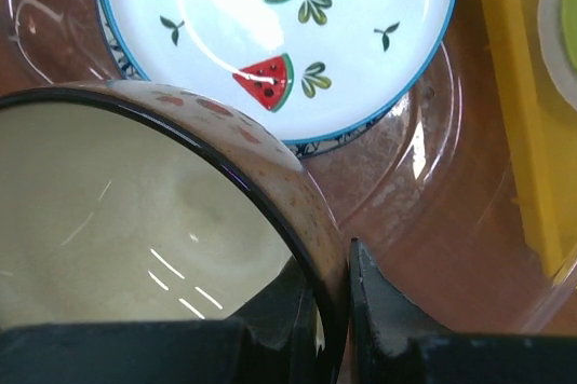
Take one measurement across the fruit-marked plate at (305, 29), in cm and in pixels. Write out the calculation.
Actual size ≈ 20.5 cm
Opposite edges: (108, 43), (439, 43)
Size in the image = 439 - 108 = 331 px
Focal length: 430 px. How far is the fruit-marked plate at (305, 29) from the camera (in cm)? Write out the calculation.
Depth = focal length × actual size / size in the image = 430 × 20.5 / 331 = 26.6 cm
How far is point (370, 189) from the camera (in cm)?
34.9
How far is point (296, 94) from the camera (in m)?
0.259
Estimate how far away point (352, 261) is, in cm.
11.9
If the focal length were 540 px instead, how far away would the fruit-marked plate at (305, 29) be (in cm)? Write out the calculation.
Depth = focal length × actual size / size in the image = 540 × 20.5 / 331 = 33.4 cm
